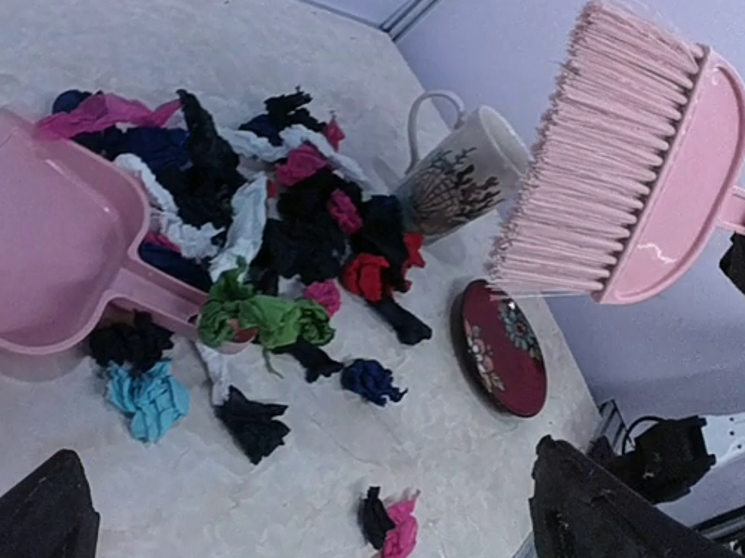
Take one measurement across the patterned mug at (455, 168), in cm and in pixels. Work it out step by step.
Actual size ≈ 14.0 cm
Edges: (428, 237), (480, 107)
Size in the image = √((480 - 428)² + (237 - 107)²) = 140 px
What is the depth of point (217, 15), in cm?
53.2
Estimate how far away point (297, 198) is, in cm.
42.1
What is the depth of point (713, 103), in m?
0.164
